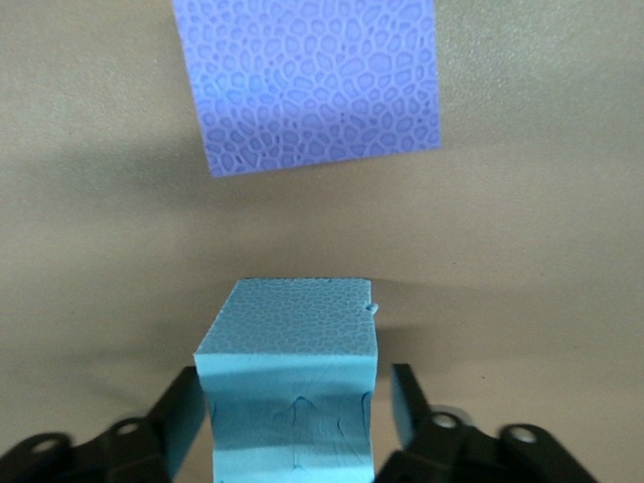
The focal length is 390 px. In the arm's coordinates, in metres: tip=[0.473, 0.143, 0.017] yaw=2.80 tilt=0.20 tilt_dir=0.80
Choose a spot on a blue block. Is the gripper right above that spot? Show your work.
Blue block: at (287, 392)
Where the gripper would land: (298, 384)
Gap right in the image ≈ 0.002 m
Gap up in the image ≈ 0.026 m (measured in the arm's xy plane; from this camera angle, the point appears below the landing spot)
Image right, in the arm's axes = (cos(yaw), sin(yaw)) = (cos(2.80), sin(2.80)) = (-0.942, 0.335)
Image up, in the arm's axes = (-sin(yaw), cos(yaw)) = (-0.335, -0.942)
Move = gap right × image right + gap up × image up = 0.002 × (-0.942, 0.335) + 0.026 × (-0.335, -0.942) = (-0.011, -0.024) m
New position = tip + move = (0.473, 0.143) + (-0.011, -0.024) = (0.462, 0.119) m
Length of the move = √((-0.011)² + (-0.024)²) = 0.026 m
Lined up (within 0.02 m)? 0.026 ≥ 0.02, so no
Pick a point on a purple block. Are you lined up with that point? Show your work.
Purple block: at (313, 81)
Where the gripper would land: (298, 384)
Gap right in the image ≈ 0.009 m
Gap up in the image ≈ 0.118 m
Image right, in the arm's axes = (cos(yaw), sin(yaw)) = (cos(2.80), sin(2.80)) = (-0.942, 0.335)
Image up, in the arm's axes = (-sin(yaw), cos(yaw)) = (-0.335, -0.942)
Move = gap right × image right + gap up × image up = 0.009 × (-0.942, 0.335) + 0.118 × (-0.335, -0.942) = (-0.048, -0.108) m
New position = tip + move = (0.473, 0.143) + (-0.048, -0.108) = (0.425, 0.035) m
Length of the move = √((-0.048)² + (-0.108)²) = 0.118 m
Lined up (within 0.02 m)? 0.118 ≥ 0.02, so no
